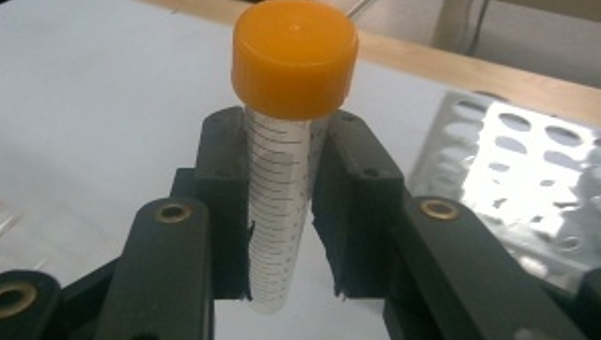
How much farther into the scene does pixel x=118, y=211 lie than pixel x=282, y=94? Close to 219 millimetres.
Seen from the camera, which is farther off, pixel x=21, y=282 or pixel x=401, y=217? I'd go with pixel x=401, y=217.
Roughly how much farther back than pixel x=353, y=55 is pixel x=369, y=13? Depth difference is 2019 millimetres.
does pixel x=5, y=65 sit further than 160 millimetres away from the lens yes
If I drew a straight line from pixel x=353, y=55 to pixel x=369, y=13, how long would it be? My estimate is 2167 millimetres.
